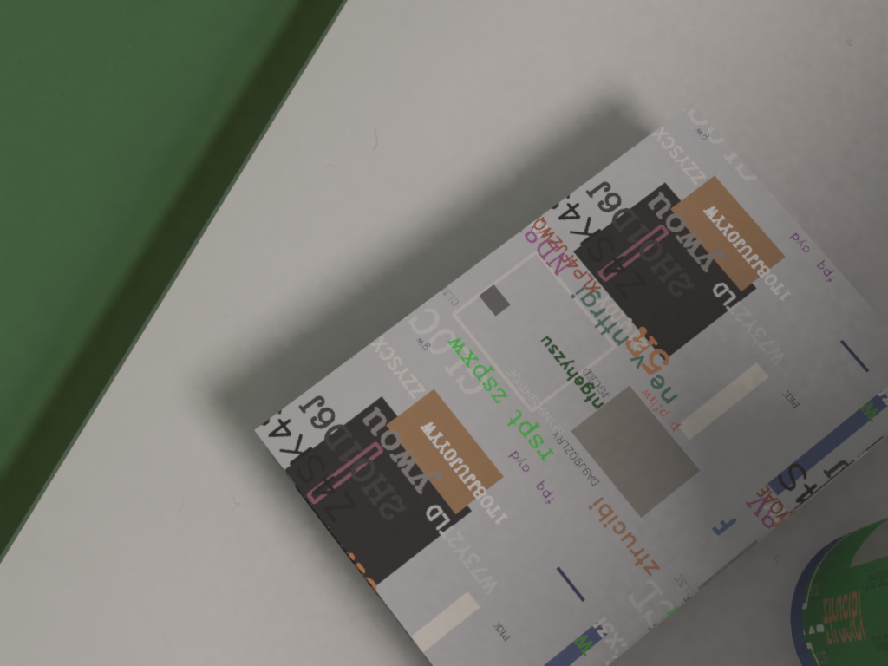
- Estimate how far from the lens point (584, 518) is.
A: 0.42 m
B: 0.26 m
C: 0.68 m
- A: 0.42 m
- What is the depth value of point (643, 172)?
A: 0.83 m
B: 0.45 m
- B: 0.45 m
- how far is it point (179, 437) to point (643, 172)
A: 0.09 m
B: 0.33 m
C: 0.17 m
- C: 0.17 m
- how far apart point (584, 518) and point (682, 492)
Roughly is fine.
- 0.03 m
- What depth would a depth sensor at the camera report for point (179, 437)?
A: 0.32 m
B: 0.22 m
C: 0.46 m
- C: 0.46 m
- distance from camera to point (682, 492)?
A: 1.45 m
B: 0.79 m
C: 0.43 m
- C: 0.43 m
